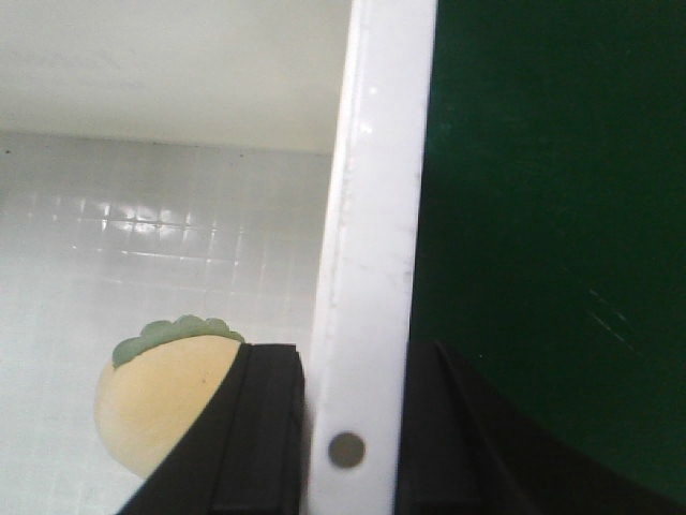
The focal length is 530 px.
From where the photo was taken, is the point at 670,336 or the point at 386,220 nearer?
the point at 386,220

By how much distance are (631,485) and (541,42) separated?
35.0 centimetres

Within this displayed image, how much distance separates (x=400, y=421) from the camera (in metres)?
0.09

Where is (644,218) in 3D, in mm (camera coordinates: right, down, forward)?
(172, -15, 301)

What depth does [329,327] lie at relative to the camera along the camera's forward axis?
9.5 centimetres

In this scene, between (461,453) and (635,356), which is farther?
(635,356)

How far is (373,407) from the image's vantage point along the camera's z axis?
0.09 m

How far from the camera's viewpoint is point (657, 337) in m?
0.28

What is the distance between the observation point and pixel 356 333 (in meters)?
0.10

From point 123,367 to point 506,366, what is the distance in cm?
20.3

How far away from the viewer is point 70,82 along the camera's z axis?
0.903ft

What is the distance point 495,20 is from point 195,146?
21.5cm

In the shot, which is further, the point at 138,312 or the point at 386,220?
the point at 138,312

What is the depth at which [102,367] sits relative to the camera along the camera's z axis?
0.31 m

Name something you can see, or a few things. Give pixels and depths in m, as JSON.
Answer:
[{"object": "pale yellow round plush", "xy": [161, 392], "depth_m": 0.261}]

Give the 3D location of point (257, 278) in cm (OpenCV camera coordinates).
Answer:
(-4.9, 2.0, 31.5)

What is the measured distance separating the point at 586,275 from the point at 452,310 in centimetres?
7.6

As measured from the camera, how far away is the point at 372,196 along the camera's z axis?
10.2 cm
